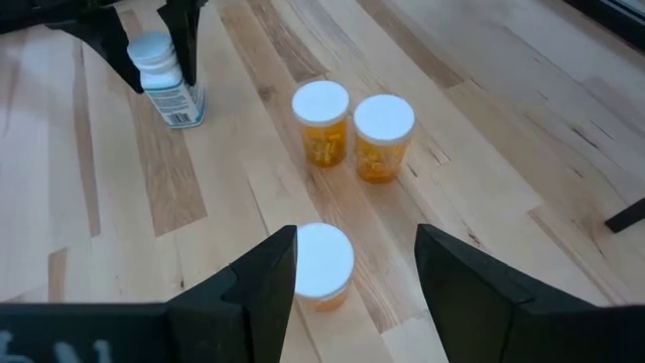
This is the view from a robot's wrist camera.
1. In the camera image, which way does the gripper travel when it goes straight from the white cap at 326,251 over to the white bottle at 177,99: left or right?
left
2. If this scene were split into depth-ordered layers for compositing, would the layer for the white bottle at 177,99 sit above the layer for the white cap at 326,251?
no
3. Is it correct to say that the white bottle at 177,99 sits farther from the camera than the white cap at 326,251?
yes
4. If the gripper is at the image centre, which way, right or left, must it move in the image to reach the white bottle at 177,99?
left
5. If y grows downward from the top of the photo, does the white cap at 326,251 have a bigger y than the white bottle at 177,99?
yes
